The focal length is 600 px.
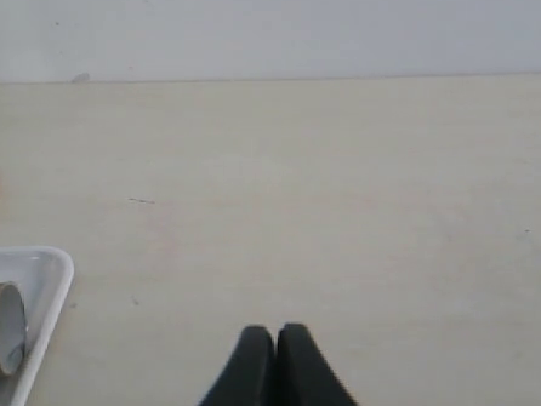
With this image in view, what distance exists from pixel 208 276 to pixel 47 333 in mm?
105

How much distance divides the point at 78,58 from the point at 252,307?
1.356 feet

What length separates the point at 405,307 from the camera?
376 mm

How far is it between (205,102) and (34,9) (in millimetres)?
200

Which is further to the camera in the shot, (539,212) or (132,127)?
(132,127)

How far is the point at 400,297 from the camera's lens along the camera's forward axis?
38.3cm

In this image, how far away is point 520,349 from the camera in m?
0.344

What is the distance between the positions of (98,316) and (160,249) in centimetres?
7.2

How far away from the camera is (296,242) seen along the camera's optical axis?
43.2 cm

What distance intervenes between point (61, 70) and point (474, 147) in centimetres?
44.7

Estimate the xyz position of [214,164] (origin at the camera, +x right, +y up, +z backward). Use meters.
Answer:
(-0.050, 0.034, -0.529)

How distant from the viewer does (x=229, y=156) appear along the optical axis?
53.8 centimetres

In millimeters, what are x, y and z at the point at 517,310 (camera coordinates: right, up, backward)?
(153, -67, -369)

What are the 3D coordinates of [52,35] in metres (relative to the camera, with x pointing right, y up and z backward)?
(-0.232, 0.179, -0.649)

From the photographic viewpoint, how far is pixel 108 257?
0.426m

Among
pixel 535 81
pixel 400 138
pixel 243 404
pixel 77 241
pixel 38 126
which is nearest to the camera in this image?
pixel 243 404

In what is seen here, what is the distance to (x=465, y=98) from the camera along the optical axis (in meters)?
0.624

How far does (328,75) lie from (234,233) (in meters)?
0.298

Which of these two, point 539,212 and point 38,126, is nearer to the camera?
point 539,212

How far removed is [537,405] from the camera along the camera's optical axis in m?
0.312

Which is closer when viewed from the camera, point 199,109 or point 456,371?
point 456,371

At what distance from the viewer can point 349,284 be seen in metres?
0.394

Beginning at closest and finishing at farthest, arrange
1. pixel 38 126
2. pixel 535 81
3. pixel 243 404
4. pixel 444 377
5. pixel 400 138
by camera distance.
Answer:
pixel 243 404 < pixel 444 377 < pixel 400 138 < pixel 38 126 < pixel 535 81
